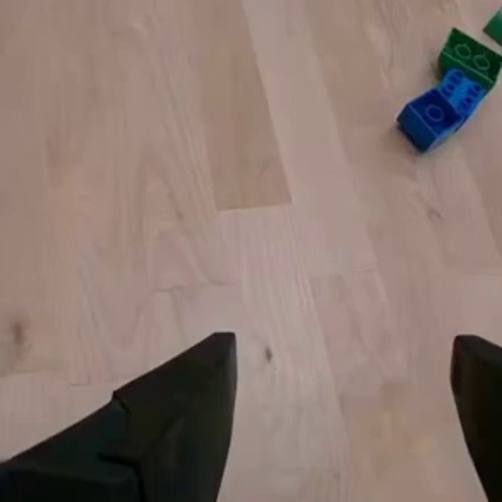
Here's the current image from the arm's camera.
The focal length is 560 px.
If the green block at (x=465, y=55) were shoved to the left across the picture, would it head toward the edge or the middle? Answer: The middle
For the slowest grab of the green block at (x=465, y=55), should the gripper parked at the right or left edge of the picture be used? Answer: Left
